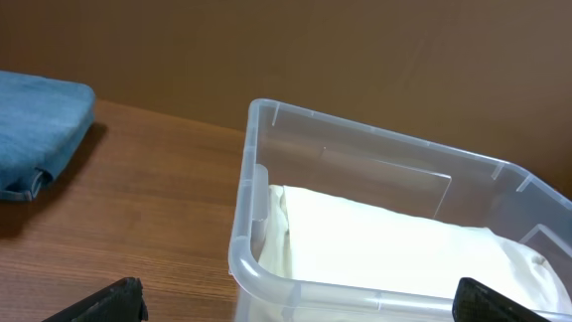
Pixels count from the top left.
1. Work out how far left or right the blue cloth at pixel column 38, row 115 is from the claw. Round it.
The left/right gap between the gripper fingers and the blue cloth at pixel column 38, row 115 measures 31 cm left.
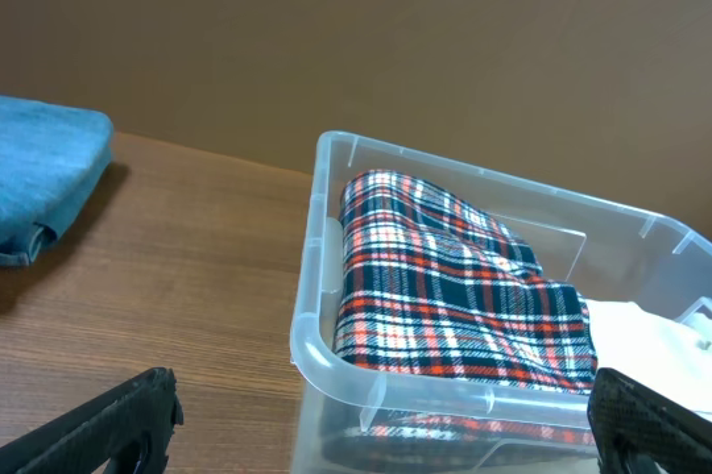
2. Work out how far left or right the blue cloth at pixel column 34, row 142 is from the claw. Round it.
The left/right gap between the gripper fingers and the blue cloth at pixel column 34, row 142 measures 32 cm left.
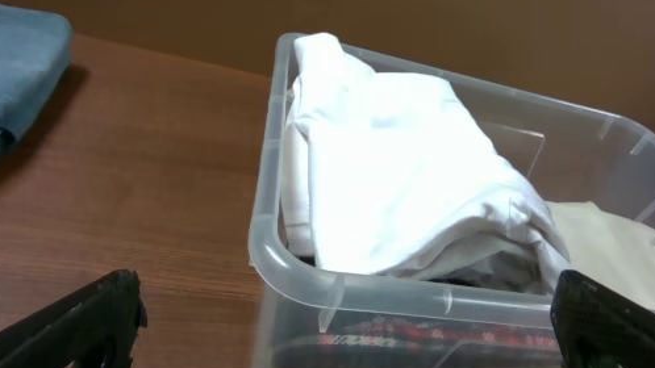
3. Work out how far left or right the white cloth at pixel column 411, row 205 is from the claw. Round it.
The left/right gap between the gripper fingers and the white cloth at pixel column 411, row 205 measures 3 cm right.
